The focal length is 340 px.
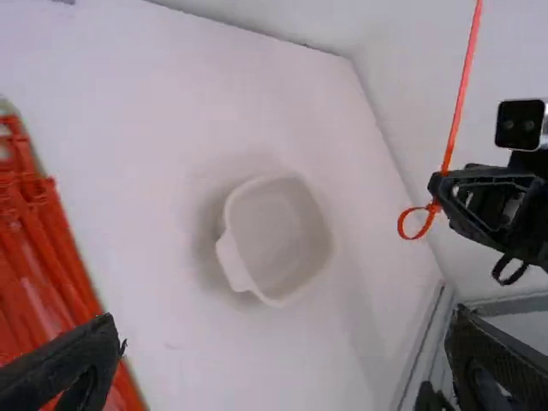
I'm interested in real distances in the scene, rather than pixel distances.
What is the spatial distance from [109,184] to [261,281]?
0.660 feet

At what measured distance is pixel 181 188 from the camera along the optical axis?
1.197ft

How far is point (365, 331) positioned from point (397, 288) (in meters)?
0.19

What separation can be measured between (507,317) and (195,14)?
3.212ft

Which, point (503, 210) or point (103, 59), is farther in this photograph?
point (103, 59)

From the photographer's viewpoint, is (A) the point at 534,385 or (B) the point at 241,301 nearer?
(A) the point at 534,385

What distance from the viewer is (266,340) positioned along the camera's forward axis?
15.22 inches

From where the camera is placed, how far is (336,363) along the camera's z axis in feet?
1.53

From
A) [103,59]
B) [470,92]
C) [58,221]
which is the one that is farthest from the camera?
[470,92]

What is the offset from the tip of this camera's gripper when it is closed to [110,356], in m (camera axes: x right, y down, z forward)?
(-0.047, 0.006, -0.004)

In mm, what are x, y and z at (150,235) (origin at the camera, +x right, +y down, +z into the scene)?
(-126, 25, 320)

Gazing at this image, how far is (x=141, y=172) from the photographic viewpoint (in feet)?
1.09

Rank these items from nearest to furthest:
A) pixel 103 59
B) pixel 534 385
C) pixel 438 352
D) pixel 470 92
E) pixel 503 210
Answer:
pixel 534 385 < pixel 503 210 < pixel 103 59 < pixel 438 352 < pixel 470 92

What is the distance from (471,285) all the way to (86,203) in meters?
0.96

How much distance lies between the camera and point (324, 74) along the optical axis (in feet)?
2.57

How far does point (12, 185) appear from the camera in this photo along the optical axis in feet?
0.77

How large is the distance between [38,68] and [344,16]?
2.048ft

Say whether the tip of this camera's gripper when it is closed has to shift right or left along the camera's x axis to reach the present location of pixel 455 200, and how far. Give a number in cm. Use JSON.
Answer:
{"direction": "right", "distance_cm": 13.7}

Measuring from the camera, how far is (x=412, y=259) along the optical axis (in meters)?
0.82

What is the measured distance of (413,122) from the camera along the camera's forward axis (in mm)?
919

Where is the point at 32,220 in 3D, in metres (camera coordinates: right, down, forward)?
(-0.178, 0.008, 0.236)

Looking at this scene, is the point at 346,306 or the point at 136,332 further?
the point at 346,306

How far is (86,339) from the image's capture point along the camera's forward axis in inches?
3.14

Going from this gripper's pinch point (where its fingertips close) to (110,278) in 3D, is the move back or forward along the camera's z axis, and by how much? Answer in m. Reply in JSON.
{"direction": "forward", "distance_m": 0.184}

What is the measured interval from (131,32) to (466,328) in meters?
0.44

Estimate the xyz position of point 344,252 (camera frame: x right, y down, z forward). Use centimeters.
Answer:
(11.0, 7.5, 58.3)

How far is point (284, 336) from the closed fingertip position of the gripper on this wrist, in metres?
0.34
